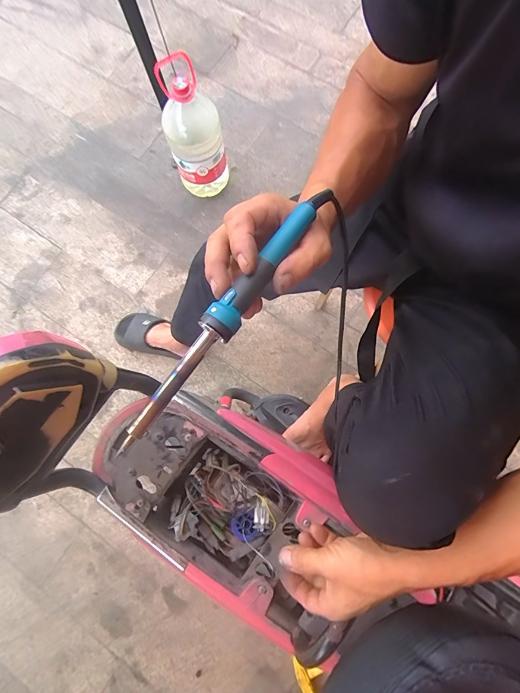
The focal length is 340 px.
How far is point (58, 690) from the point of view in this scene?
871 mm

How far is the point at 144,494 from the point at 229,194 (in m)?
0.94

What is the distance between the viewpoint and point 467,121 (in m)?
0.24

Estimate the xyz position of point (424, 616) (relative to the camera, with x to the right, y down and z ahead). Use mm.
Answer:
(133, 219, 276)

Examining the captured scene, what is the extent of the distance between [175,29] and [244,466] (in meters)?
1.47

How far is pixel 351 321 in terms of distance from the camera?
3.311 feet

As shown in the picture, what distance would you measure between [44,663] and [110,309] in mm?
948

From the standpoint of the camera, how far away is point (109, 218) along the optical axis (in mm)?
1055

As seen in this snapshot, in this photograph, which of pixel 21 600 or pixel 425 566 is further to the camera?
pixel 21 600

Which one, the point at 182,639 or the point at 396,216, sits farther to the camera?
the point at 182,639

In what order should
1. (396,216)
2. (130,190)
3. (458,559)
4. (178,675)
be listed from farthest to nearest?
(130,190) > (178,675) > (396,216) > (458,559)

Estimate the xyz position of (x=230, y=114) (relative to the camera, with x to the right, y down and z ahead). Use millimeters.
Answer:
(-97, -769, 1126)

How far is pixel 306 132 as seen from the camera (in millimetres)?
1110

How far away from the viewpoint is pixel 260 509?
41.8cm

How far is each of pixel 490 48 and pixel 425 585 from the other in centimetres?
38.4

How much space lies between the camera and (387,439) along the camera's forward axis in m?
0.27

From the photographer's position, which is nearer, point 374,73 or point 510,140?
point 510,140

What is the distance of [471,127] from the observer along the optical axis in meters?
0.24

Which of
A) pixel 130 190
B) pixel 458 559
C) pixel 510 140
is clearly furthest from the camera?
pixel 130 190

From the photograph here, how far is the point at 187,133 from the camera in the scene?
848 mm

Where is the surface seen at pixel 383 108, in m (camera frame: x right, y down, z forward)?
(0.125, -0.242, 0.347)

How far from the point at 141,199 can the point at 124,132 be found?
0.740ft

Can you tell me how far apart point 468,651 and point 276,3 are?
172.3cm
